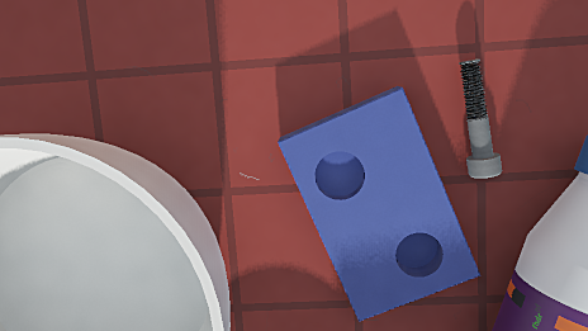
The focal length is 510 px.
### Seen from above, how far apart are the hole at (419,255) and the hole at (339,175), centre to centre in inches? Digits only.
1.8

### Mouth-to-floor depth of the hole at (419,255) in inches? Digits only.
0.4

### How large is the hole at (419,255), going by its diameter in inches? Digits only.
0.7

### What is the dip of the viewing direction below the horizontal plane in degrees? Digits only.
78

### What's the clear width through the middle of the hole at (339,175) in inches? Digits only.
0.8

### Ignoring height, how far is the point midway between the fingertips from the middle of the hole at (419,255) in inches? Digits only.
1.6

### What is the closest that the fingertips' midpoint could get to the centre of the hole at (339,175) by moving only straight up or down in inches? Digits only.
1.6

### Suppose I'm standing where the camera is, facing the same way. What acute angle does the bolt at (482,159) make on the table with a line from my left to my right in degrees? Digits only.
79

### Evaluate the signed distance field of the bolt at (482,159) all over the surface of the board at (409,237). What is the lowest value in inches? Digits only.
0.5

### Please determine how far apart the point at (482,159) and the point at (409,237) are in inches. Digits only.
1.7

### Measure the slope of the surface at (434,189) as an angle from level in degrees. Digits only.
0

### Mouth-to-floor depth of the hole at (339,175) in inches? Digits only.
0.2

